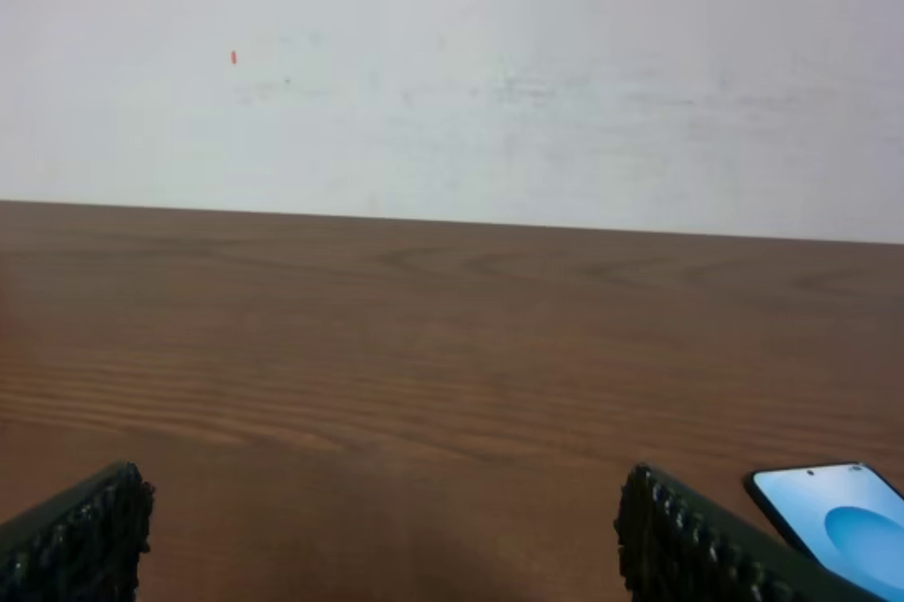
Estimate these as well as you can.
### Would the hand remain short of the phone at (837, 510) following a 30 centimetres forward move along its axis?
no

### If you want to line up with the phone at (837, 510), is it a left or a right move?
right

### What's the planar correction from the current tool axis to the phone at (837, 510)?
right 23.5 centimetres and down 15.0 centimetres

